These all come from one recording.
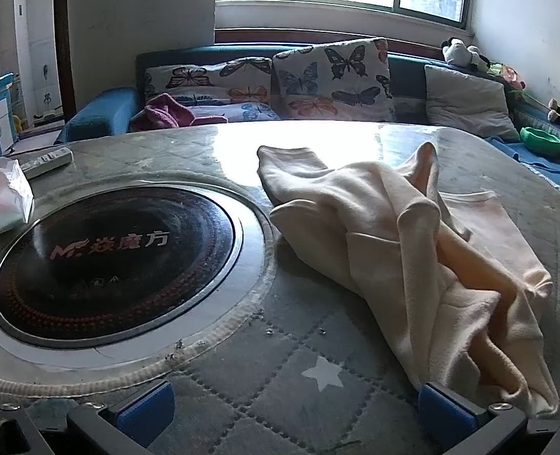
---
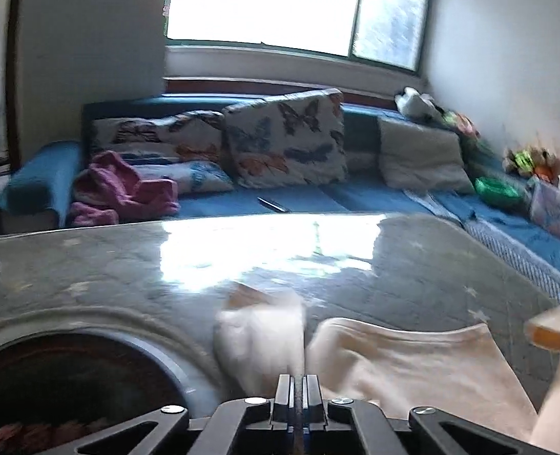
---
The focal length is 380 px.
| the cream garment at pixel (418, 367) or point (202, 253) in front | cream garment at pixel (418, 367) |
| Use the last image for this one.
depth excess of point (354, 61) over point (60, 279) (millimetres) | 2421 |
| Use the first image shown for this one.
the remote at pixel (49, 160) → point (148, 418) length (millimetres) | 470 |
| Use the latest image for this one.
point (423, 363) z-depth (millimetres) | 297 |
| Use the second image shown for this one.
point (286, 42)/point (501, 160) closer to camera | point (501, 160) |
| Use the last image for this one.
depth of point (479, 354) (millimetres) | 318 |
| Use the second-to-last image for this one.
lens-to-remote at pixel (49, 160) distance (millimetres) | 456 |
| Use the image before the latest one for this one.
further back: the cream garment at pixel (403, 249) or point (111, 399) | cream garment at pixel (403, 249) |
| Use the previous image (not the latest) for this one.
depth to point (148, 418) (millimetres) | 110 |
